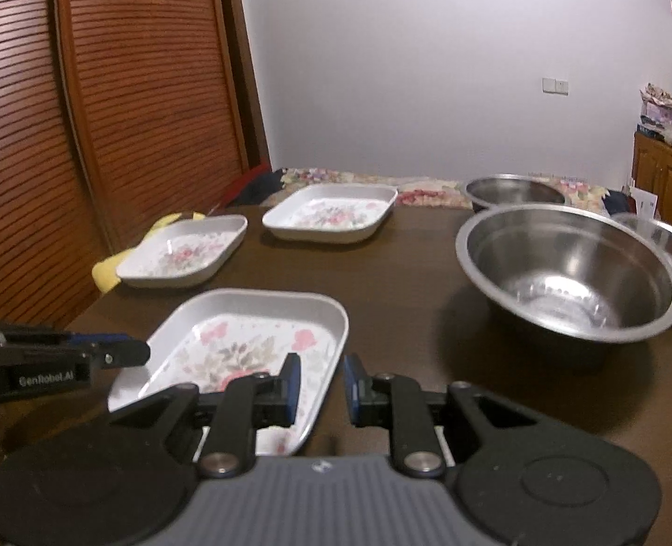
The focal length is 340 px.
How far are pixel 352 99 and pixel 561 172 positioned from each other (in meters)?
1.380

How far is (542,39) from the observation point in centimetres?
135.9

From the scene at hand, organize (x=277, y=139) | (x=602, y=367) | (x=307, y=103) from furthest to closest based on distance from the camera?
1. (x=277, y=139)
2. (x=307, y=103)
3. (x=602, y=367)

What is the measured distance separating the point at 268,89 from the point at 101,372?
2322 millimetres

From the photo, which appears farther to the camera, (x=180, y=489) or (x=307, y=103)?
(x=307, y=103)

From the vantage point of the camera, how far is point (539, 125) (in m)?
1.647

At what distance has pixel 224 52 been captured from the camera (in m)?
1.066

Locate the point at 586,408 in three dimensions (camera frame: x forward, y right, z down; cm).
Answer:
(15.5, 15.0, 7.9)

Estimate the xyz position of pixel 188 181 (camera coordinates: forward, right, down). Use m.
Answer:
(1.038, -0.482, -0.303)

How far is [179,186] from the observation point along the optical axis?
100.8cm

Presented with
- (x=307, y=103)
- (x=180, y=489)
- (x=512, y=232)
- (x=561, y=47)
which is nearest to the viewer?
(x=180, y=489)

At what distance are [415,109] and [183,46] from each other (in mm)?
1409

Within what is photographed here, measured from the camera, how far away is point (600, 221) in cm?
22.3

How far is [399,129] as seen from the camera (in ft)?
6.473

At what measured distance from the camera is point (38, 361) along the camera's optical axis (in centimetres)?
10.6

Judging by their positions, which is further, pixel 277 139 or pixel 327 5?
pixel 277 139

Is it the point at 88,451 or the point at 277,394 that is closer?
the point at 88,451

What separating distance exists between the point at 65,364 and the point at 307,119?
2280 millimetres

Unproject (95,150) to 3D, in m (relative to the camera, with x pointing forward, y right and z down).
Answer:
(0.683, -0.607, -0.315)

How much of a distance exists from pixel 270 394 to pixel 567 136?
222.3 centimetres

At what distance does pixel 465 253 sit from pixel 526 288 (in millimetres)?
87

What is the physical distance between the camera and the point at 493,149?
6.025 feet

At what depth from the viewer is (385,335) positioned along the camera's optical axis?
0.240 meters
